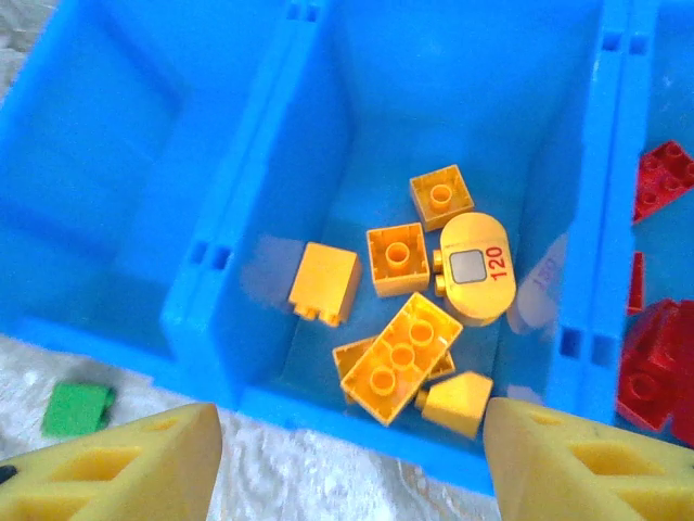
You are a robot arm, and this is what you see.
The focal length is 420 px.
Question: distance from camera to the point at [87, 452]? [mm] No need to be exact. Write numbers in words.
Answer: seventy millimetres

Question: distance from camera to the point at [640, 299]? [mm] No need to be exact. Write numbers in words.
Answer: two hundred sixteen millimetres

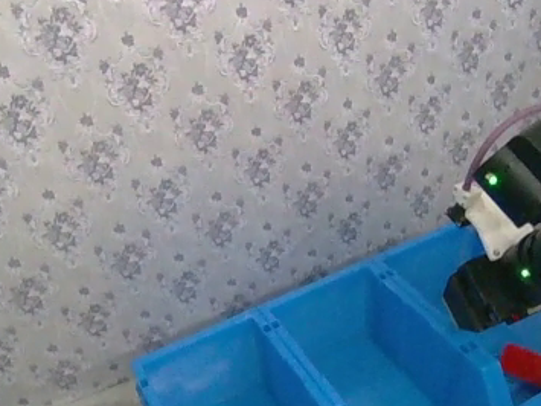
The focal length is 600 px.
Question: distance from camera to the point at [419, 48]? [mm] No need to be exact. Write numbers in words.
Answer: seven hundred sixteen millimetres

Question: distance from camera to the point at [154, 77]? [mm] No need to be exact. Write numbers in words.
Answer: six hundred one millimetres

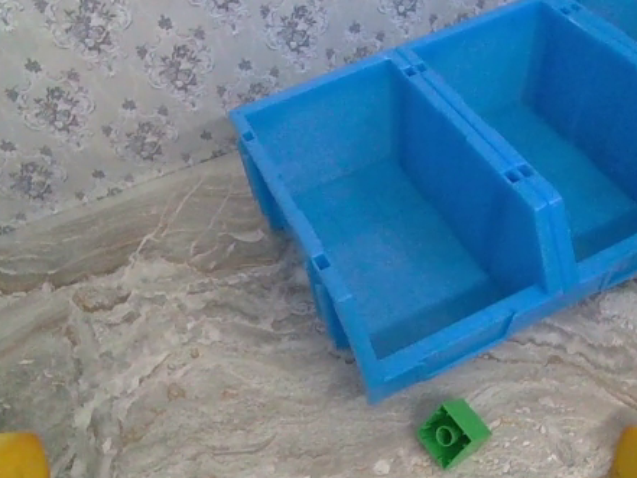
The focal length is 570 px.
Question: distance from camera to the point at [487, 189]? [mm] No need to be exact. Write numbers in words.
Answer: four hundred eight millimetres

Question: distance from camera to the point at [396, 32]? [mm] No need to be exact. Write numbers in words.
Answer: five hundred eighty-seven millimetres

